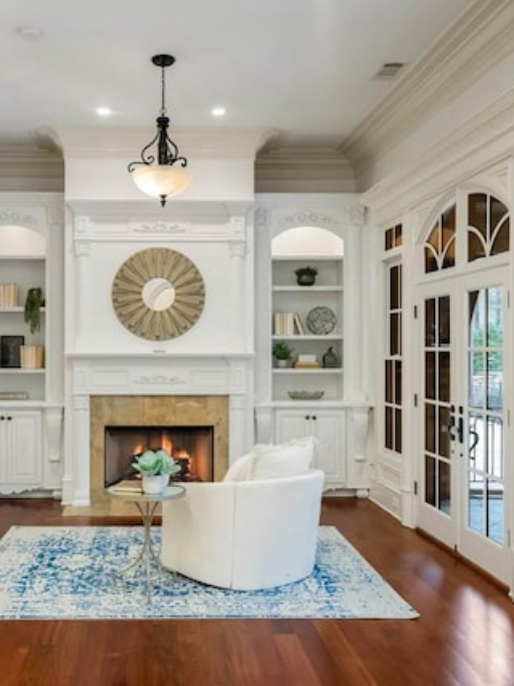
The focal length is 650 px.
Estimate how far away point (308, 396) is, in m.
6.734
